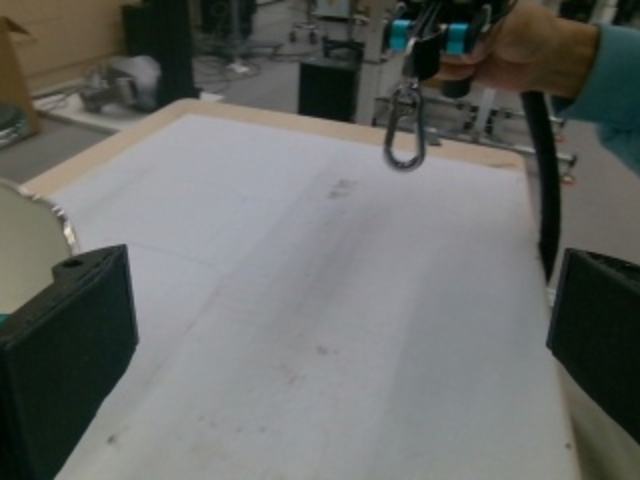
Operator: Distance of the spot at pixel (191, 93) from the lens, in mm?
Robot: about 1479 millimetres
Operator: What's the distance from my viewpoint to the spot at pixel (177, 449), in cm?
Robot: about 24.6 centimetres
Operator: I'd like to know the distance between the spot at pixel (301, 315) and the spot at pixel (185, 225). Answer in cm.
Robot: about 16.5 centimetres
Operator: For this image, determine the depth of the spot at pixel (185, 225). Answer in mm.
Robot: about 427 millimetres
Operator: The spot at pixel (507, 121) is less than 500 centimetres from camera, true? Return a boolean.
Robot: true
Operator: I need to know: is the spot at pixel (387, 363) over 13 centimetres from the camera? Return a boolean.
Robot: true
